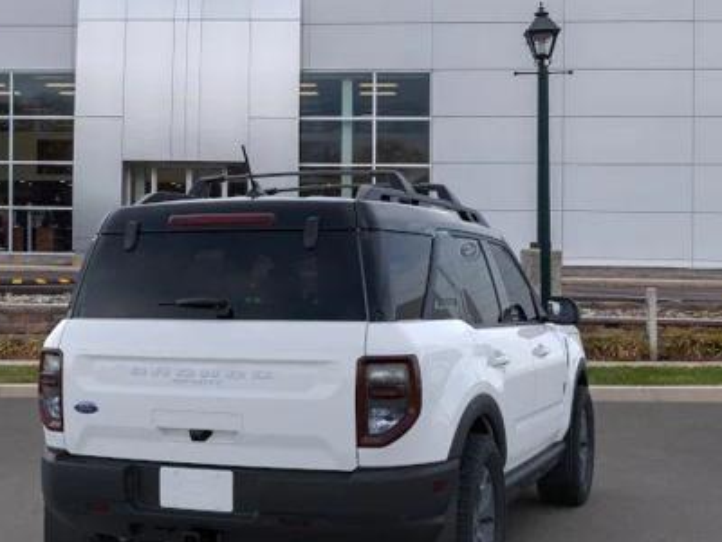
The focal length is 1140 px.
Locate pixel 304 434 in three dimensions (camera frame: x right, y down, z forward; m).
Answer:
(-0.22, 0.64, 4.46)

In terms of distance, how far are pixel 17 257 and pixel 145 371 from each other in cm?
2683

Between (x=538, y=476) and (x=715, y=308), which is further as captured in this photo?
(x=715, y=308)

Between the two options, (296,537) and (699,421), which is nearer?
(296,537)

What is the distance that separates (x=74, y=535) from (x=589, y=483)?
3799mm

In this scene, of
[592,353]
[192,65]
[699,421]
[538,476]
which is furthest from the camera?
[192,65]

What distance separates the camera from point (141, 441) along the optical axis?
466 cm

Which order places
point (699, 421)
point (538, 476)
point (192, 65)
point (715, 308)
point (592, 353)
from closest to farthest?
point (538, 476), point (699, 421), point (592, 353), point (715, 308), point (192, 65)

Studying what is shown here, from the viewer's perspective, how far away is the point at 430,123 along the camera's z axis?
30.0m

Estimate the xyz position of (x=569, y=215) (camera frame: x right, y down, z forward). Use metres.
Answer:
(5.34, -1.41, 29.73)

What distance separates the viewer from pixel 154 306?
4.77m

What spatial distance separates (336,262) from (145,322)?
2.75 ft

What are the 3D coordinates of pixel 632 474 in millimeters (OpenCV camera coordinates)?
(1996, 1496, 8526)

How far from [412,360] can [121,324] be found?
4.05 ft

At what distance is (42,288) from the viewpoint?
19.5 metres

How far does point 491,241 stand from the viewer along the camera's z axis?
6.37 meters

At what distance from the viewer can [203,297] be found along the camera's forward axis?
4.72 meters

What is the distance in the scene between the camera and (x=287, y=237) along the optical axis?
475 centimetres

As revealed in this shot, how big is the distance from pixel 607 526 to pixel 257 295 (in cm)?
317

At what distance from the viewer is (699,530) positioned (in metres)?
6.74

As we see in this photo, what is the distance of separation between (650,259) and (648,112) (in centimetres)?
373

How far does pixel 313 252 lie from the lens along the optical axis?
4.69 metres

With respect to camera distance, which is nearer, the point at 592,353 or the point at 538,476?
the point at 538,476
